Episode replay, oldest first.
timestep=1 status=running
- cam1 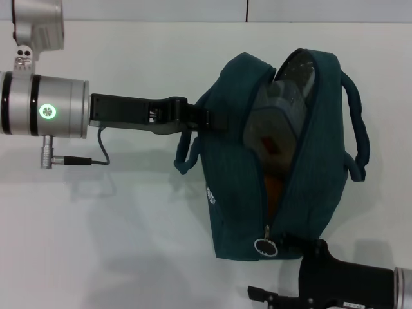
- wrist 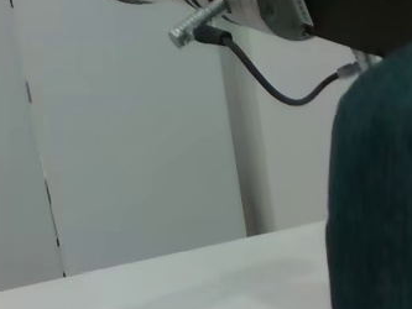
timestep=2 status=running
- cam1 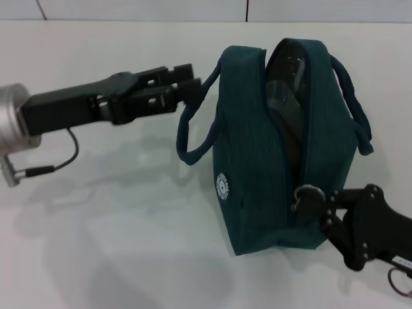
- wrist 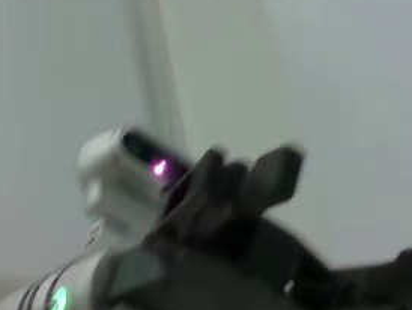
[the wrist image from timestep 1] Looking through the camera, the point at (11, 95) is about 139 cm away.
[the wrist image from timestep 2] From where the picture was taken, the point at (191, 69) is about 132 cm away.
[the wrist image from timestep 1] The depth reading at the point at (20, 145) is 141 cm.
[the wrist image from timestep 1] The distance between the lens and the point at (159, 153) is 141 cm.
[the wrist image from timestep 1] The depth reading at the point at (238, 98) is 140 cm.
